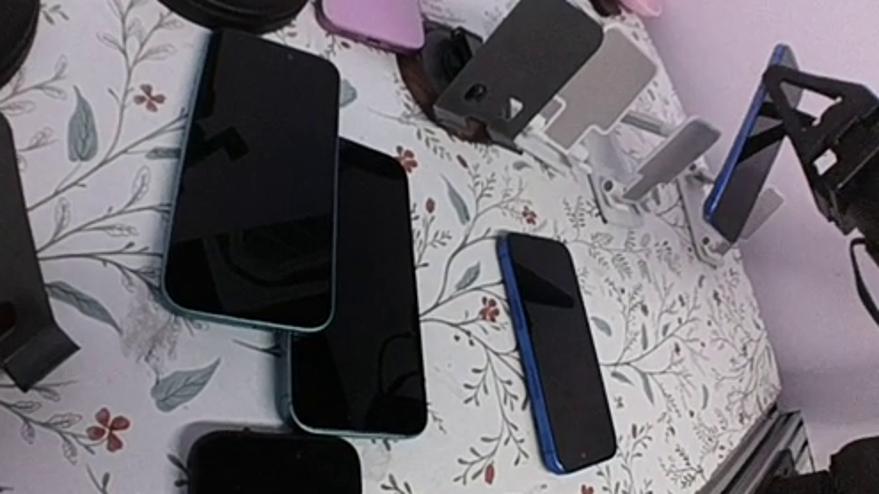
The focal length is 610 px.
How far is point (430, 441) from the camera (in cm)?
27.8
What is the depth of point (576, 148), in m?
0.446
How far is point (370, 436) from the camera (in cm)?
24.7
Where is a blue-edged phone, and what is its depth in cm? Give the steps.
Pixel: (547, 311)
Edge pixels: (532, 237), (584, 466)
Size in the image = √((584 − 532)² + (466 − 237)²) = 235 px
True size ≈ 14.4 cm
Depth = focal length × true size ÷ size in the image = 610 × 14.4 ÷ 235 = 37.4 cm
